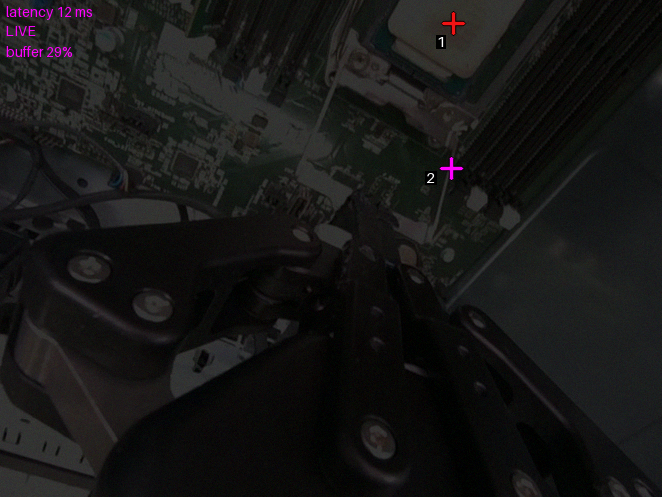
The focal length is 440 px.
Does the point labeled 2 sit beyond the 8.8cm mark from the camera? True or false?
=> true
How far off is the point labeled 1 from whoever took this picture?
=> around 17.4cm
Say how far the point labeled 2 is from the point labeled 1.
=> around 6.7cm
